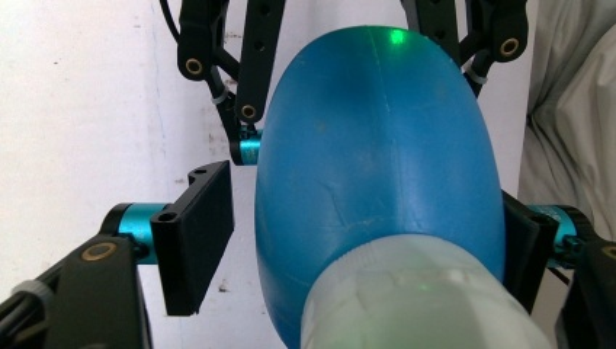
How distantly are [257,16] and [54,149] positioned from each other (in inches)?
9.83

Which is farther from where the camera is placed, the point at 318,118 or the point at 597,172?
the point at 597,172

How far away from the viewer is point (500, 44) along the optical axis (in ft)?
0.349

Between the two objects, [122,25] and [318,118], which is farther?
[122,25]

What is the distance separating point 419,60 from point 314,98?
0.023m

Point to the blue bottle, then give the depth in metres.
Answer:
(377, 175), 0.061 metres

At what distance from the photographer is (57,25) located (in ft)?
0.793

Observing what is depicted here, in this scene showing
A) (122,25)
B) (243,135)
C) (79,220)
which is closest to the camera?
(243,135)

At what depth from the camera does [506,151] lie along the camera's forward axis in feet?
0.869

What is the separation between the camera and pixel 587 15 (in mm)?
345

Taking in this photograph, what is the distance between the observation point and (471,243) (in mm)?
64

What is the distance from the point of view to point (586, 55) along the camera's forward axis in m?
0.353

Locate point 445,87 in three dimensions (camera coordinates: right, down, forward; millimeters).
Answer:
(29, -18, 66)

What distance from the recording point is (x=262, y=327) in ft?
0.941

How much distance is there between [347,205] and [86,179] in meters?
0.278

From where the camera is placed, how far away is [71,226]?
0.878 feet

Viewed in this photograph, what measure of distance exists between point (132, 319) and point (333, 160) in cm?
4.4

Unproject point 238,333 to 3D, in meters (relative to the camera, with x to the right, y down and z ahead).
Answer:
(-0.063, 0.146, 0.287)
